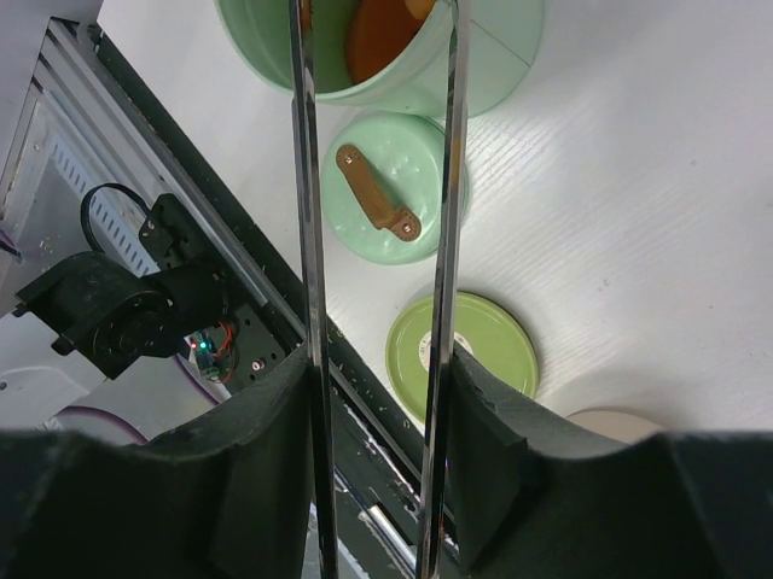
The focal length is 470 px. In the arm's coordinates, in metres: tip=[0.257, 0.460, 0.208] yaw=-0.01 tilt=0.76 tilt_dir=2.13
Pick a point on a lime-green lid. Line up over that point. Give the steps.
Lime-green lid: pixel (489, 334)
Going straight down, the gripper lands at: (514, 248)
Error right in the picture ≈ -0.010 m
Error up in the picture ≈ -0.060 m
Picture right, in the arm's axes = (cos(yaw), sin(yaw)) = (cos(-0.01), sin(-0.01)) = (1.000, -0.010)
Picture up, in the arm's axes = (-sin(yaw), cos(yaw)) = (0.010, 1.000)
Move = error right * picture right + error up * picture up = -0.010 * (1.000, -0.010) + (-0.060) * (0.010, 1.000) = (-0.011, -0.060) m
New position = tip + move = (0.257, 0.460) + (-0.011, -0.060) = (0.246, 0.400) m
Distance to move = sqrt((-0.011)^2 + (-0.060)^2) = 0.061 m
Lined up already (within 0.02 m)? 0.061 >= 0.02, so no
